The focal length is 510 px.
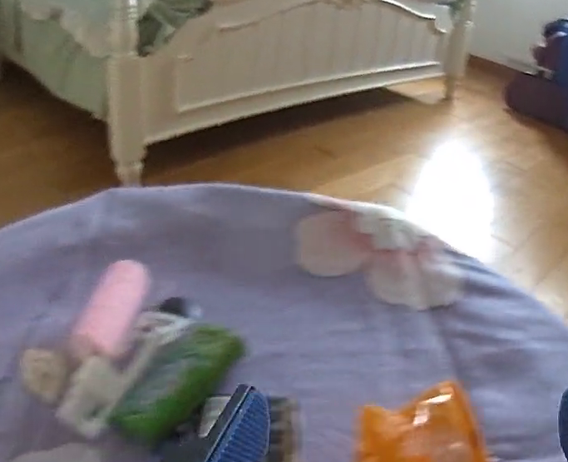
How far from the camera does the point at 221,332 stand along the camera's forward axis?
0.900 ft

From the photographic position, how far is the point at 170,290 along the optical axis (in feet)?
1.088

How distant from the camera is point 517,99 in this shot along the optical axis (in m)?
2.451

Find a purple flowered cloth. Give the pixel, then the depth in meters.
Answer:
(471, 314), 0.311 meters

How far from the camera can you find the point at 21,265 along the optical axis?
13.45 inches

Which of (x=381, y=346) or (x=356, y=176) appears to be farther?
(x=356, y=176)

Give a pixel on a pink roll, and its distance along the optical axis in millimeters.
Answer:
(113, 305), 290 millimeters

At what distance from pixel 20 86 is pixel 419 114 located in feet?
7.077

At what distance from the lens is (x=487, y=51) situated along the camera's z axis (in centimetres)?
321.3

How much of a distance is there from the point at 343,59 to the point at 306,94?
0.728 ft

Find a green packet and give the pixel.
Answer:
(176, 380)

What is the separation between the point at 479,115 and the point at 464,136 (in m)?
0.372

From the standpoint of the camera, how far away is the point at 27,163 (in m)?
1.748

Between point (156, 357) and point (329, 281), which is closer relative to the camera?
point (156, 357)

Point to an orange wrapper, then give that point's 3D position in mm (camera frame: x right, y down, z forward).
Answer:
[422,447], at (59, 98, 211)

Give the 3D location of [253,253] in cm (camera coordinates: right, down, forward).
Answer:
(-2.2, 1.5, 36.1)

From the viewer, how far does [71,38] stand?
5.249 feet

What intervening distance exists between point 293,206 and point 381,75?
76.37 inches

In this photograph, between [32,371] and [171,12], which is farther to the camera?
[171,12]

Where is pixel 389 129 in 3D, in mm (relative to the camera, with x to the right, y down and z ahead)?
(430, -427, 2092)

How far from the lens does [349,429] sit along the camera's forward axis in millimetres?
244
